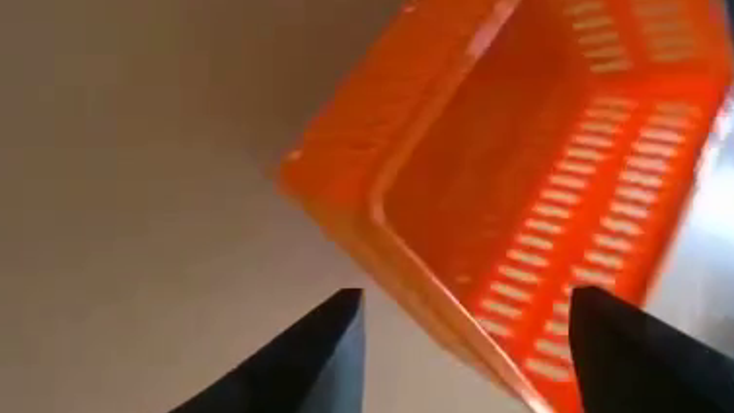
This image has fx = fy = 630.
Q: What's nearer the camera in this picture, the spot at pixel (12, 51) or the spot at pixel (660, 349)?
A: The spot at pixel (660, 349).
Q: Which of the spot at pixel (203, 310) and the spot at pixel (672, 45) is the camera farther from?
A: The spot at pixel (672, 45).
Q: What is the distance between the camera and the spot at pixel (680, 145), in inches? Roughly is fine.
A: Approx. 9 in.
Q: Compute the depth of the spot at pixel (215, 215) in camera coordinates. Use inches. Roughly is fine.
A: Approx. 7 in.
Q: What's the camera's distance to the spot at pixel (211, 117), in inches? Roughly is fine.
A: Approx. 7 in.
